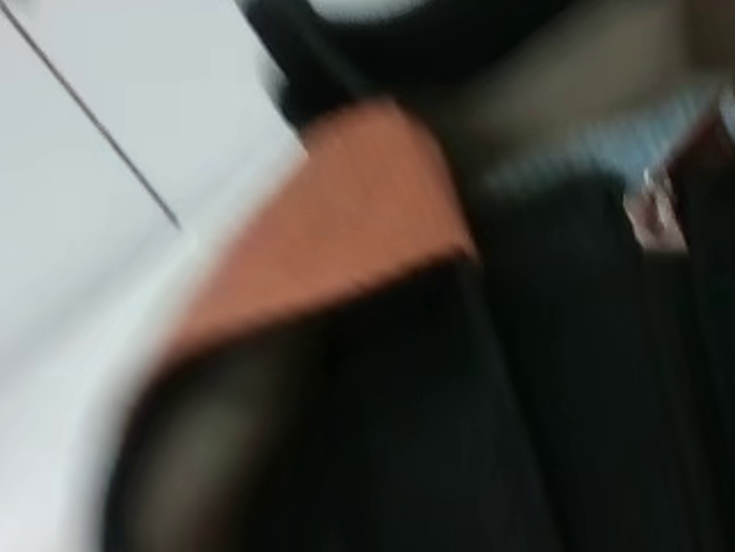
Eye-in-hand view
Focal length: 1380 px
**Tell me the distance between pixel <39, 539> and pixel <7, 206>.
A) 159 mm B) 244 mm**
B) 244 mm

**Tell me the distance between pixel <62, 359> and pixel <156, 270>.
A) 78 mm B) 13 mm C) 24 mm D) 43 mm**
A) 78 mm

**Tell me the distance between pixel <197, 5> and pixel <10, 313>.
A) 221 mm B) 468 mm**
A) 221 mm

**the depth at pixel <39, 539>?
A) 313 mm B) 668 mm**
B) 668 mm

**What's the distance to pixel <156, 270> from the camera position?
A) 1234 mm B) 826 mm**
B) 826 mm

